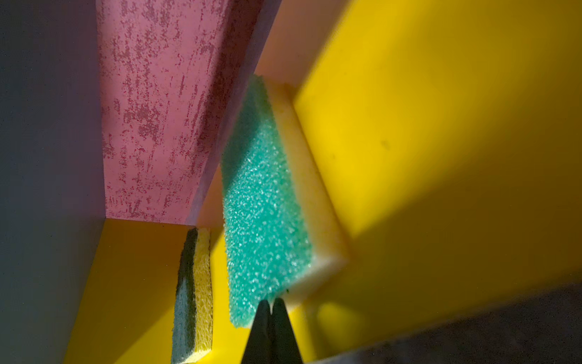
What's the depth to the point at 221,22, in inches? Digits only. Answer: 11.5
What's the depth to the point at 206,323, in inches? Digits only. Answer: 8.0
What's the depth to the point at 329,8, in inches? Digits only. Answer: 4.6
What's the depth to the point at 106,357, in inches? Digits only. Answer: 9.0
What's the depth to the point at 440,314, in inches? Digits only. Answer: 2.5
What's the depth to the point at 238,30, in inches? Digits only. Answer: 11.9
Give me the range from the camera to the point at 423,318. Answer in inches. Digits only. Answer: 2.6
